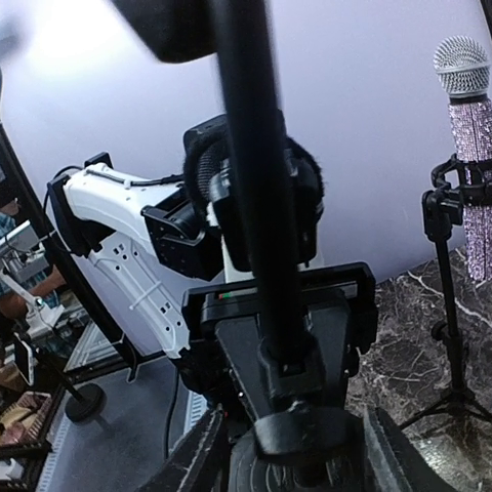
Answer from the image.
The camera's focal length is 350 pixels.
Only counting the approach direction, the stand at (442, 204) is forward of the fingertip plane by 179 mm.
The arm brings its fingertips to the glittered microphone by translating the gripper 135 mm to the right, 124 mm up and 217 mm forward.
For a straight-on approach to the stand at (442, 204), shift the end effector 113 mm to the right and 8 mm up.
